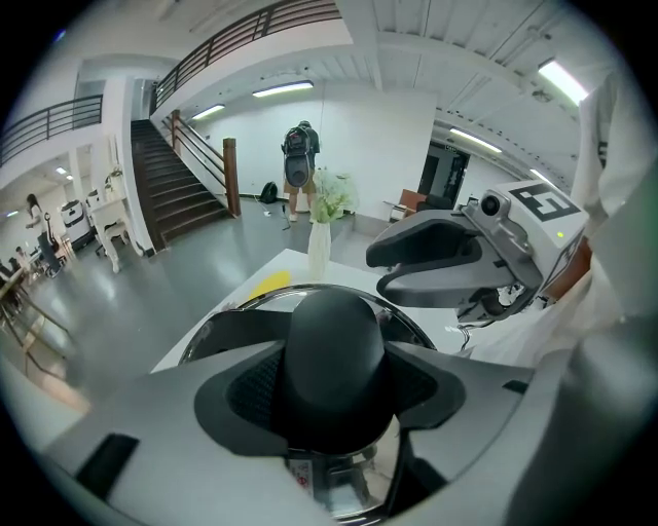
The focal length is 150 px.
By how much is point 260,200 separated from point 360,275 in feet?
11.568

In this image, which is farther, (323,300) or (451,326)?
(451,326)

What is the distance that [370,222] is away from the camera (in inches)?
114.27

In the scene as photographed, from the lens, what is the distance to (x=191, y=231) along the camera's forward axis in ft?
5.871

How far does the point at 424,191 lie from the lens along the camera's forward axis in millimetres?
5141

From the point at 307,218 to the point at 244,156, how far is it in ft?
7.991

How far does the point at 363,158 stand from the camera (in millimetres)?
2434

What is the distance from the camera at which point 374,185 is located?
102.90 inches

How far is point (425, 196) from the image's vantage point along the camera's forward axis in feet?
7.393

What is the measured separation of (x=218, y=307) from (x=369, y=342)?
47.5 cm

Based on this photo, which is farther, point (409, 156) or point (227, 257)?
point (409, 156)

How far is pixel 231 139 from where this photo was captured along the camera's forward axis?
1.704 metres

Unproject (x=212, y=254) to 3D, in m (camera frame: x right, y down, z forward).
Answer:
(-1.313, -0.122, 1.480)

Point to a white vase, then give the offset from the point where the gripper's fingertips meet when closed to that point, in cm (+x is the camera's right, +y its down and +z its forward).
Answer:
(320, 252), offset (-4.1, -9.4, 37.0)

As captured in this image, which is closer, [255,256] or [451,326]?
[451,326]

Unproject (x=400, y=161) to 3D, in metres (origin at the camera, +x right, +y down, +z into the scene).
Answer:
(1.208, -1.799, 2.272)

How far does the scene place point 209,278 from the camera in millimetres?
1195

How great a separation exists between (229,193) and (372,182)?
2486 mm
